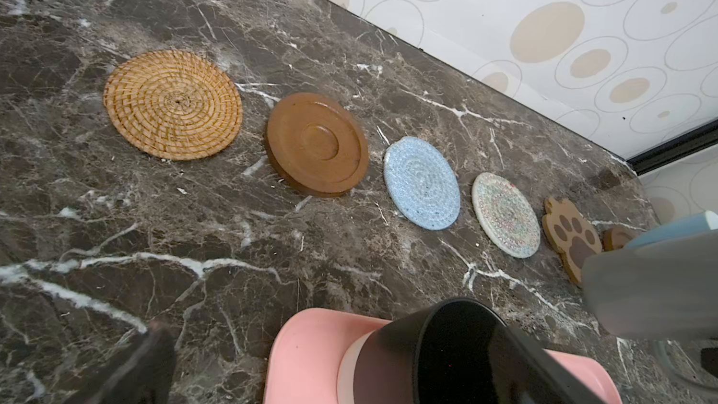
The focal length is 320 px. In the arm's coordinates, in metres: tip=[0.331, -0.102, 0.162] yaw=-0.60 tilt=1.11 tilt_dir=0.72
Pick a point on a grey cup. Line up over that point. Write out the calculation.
Grey cup: at (684, 279)
Going straight down, the gripper lands at: (224, 375)
Offset right in the picture ~ 0.331 m
Offset up in the picture ~ 0.060 m
Picture right, in the arm's axes = (cos(yaw), sin(yaw)) = (cos(-0.60), sin(-0.60)) = (0.825, -0.565)
Picture up, in the arm's axes = (-sin(yaw), cos(yaw)) = (0.565, 0.825)
Move = offset right * picture right + offset up * picture up = 0.331 * (0.825, -0.565) + 0.060 * (0.565, 0.825) = (0.307, -0.138) m
Goal = tip + move = (0.331, -0.102) + (0.307, -0.138) = (0.638, -0.240) m
Length of the move = sqrt(0.307**2 + (-0.138)**2) = 0.337 m
Lined up to begin with (within 0.02 m)? 0.337 >= 0.02, so no
